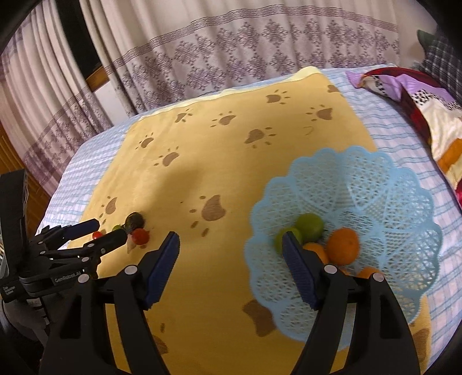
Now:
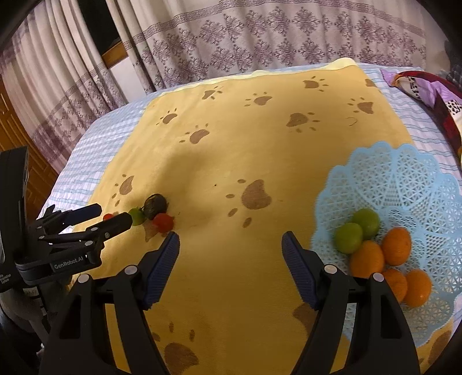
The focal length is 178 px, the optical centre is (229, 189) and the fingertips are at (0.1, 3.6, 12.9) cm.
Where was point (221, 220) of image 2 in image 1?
[185, 231]
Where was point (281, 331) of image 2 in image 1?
[233, 323]
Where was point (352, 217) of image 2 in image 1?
[296, 222]
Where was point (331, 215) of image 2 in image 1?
[273, 221]
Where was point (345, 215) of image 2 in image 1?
[290, 221]
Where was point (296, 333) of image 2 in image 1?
[247, 325]
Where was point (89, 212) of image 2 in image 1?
[87, 226]
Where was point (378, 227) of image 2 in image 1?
[322, 229]
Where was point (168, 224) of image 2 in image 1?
[144, 237]
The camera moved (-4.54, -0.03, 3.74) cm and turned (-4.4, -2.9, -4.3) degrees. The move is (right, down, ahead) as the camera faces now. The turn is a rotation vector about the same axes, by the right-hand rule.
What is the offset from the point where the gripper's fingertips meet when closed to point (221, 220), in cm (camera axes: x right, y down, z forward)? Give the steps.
In image 1: (185, 231)
Lens distortion: too large to triangulate
Depth by eye ≈ 21.9 cm
Right of the camera = (x − centre x) × depth / focal length = (221 − 229) × 21.9 / 178 = -1.0 cm
Down from the camera = (y − centre y) × depth / focal length = (220 − 189) × 21.9 / 178 = 3.8 cm
From the fingertips = (right, down, depth) − fingertips = (-1.0, 3.8, 21.9) − (0.1, 3.6, 12.9) = (-1.1, 0.2, 9.0) cm
If I closed now, would that point be between the fingertips? no
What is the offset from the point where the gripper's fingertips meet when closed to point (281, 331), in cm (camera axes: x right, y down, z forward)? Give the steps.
In image 1: (233, 323)
Lens distortion: too large to triangulate
Depth by eye ≈ 12.0 cm
Right of the camera ≈ 4.8 cm
Down from the camera ≈ 13.1 cm
From the fingertips = (right, down, depth) − fingertips = (4.8, 13.1, 12.0) − (0.1, 3.6, 12.9) = (4.7, 9.5, -0.9) cm
If I closed now, would that point be between the fingertips? no
